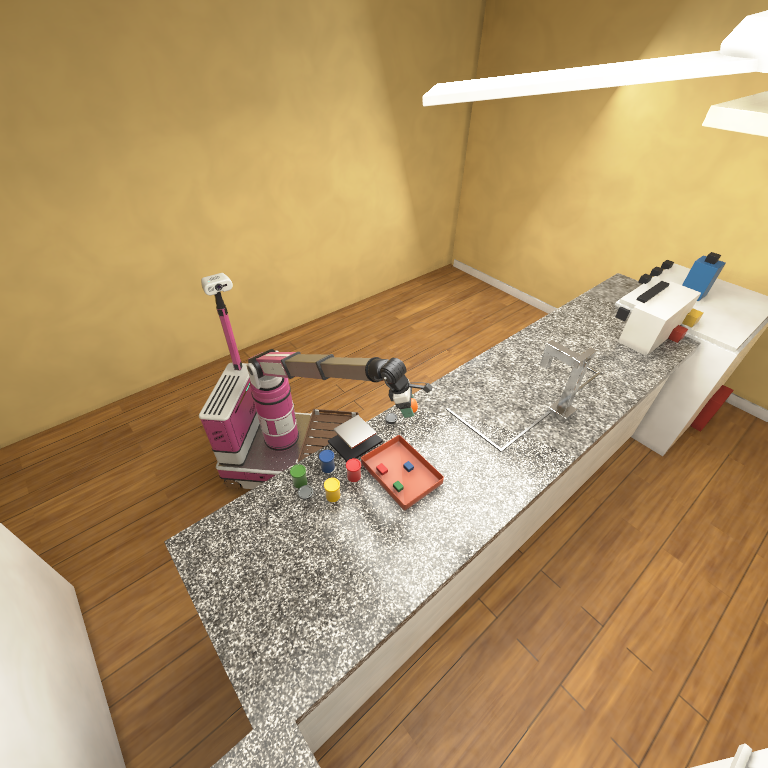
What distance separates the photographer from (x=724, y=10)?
8.606 feet

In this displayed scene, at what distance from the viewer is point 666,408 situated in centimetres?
292.6

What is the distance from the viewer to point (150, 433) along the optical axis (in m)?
3.189

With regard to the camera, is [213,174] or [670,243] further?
[670,243]

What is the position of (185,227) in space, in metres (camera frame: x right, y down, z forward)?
(-1.454, -1.147, 3.082)

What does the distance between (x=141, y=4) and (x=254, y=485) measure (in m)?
2.840

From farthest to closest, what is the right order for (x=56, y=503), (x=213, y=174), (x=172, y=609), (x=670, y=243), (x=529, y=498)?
1. (x=670, y=243)
2. (x=213, y=174)
3. (x=56, y=503)
4. (x=172, y=609)
5. (x=529, y=498)

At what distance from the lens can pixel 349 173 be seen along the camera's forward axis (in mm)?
3727

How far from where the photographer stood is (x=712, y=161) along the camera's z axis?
116.99 inches

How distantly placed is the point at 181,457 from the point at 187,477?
0.199m

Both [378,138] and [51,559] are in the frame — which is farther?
[378,138]

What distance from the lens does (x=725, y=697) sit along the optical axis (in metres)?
2.020

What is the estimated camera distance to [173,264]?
3.165 metres

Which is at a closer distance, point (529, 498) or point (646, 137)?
point (529, 498)

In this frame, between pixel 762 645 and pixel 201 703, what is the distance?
9.305 ft

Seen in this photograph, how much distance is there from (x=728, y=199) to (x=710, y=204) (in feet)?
0.352

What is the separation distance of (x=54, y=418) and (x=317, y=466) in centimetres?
258.8

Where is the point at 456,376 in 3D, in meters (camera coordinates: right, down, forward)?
(0.399, -0.041, 2.314)

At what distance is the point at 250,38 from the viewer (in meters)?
2.732

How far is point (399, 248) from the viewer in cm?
462.1

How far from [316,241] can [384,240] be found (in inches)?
33.42

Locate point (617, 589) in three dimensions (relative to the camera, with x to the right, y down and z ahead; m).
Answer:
(1.325, 1.166, 2.388)

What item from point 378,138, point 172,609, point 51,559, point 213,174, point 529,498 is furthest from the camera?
point 378,138
